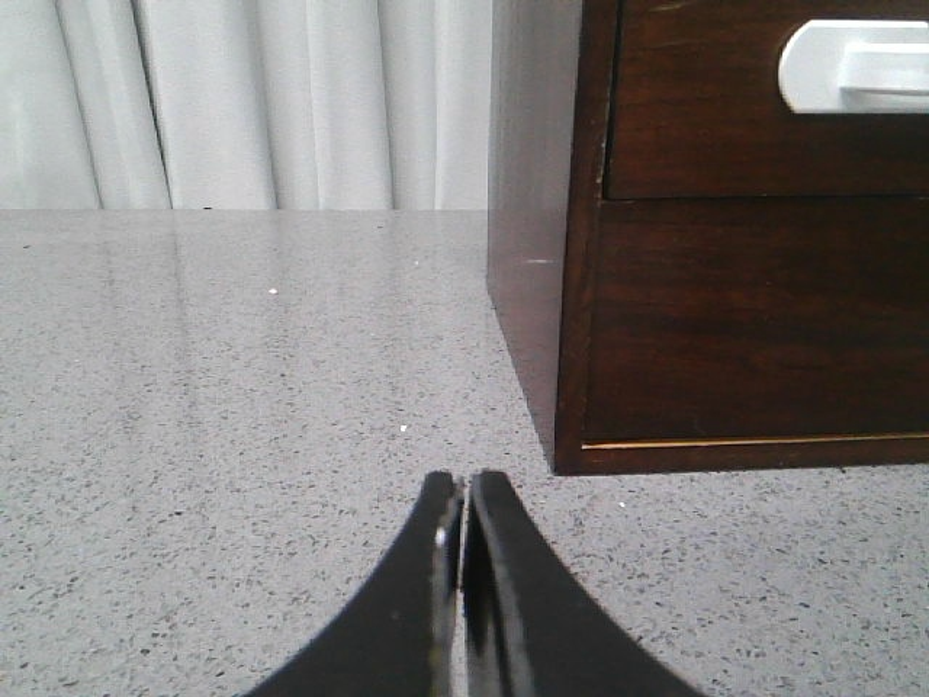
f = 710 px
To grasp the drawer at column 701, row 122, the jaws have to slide right.
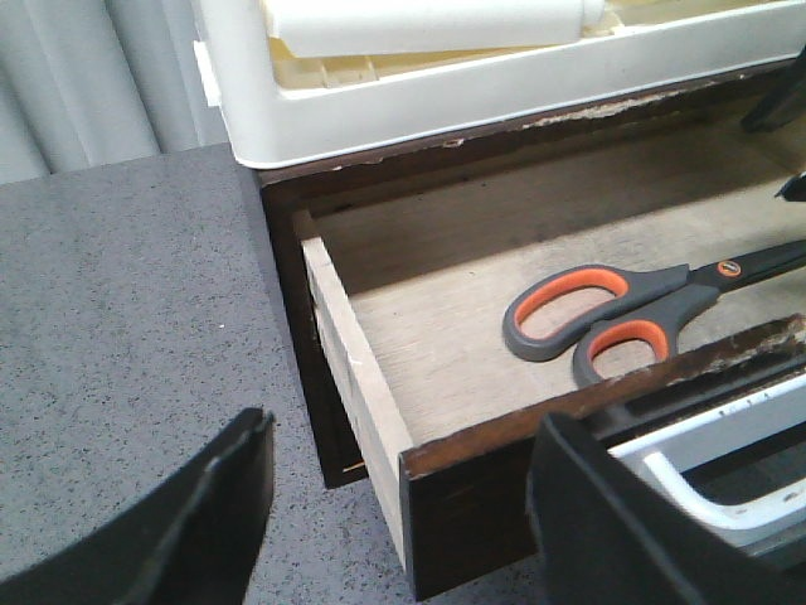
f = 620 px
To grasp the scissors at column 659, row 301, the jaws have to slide right.
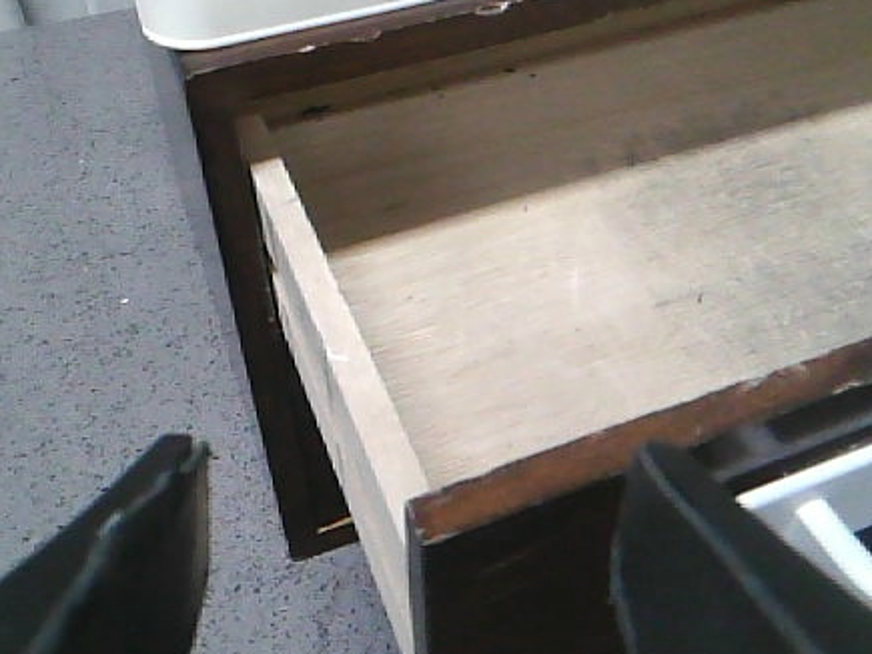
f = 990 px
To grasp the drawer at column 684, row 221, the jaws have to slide right.
